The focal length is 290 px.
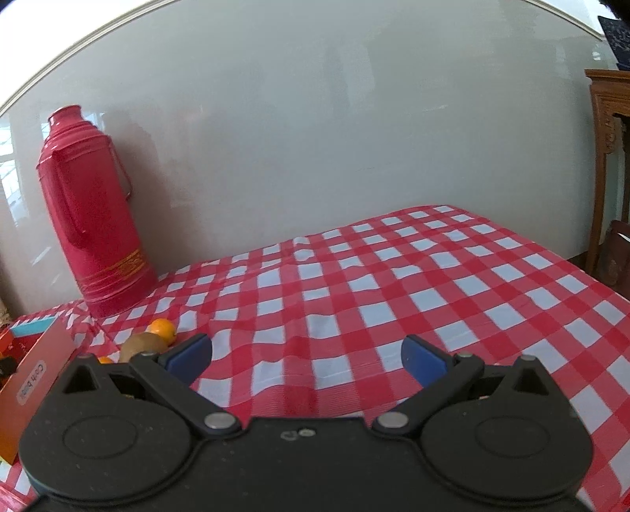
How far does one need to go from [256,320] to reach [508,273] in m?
0.304

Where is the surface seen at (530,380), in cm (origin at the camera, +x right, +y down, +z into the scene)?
(6.9, 3.5, 6.7)

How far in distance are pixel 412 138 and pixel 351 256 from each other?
0.292 metres

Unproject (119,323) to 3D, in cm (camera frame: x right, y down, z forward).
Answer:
(-29.9, 8.9, 39.0)

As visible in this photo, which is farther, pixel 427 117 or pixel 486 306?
pixel 427 117

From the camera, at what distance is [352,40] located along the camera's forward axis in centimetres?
43.2

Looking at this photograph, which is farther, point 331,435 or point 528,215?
point 528,215

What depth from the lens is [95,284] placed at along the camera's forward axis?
395 mm

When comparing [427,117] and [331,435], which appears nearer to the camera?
[331,435]

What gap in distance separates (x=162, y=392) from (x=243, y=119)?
516mm

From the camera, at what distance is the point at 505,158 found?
0.542 m

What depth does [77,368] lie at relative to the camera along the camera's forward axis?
66mm

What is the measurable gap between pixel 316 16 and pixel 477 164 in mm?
459

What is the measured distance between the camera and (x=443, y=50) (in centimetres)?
44.2

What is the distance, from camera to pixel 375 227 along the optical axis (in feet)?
1.700

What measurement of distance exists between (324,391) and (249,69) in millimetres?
524

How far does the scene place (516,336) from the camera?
0.206 m

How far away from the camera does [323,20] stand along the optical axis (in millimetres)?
411

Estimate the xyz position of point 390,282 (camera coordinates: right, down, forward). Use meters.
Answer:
(0.099, 0.017, 0.343)

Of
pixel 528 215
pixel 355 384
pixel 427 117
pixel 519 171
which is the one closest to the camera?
pixel 355 384

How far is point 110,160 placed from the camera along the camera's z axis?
39.2cm

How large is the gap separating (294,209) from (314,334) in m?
0.319

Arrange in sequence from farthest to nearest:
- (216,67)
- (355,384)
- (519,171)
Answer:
(519,171)
(216,67)
(355,384)
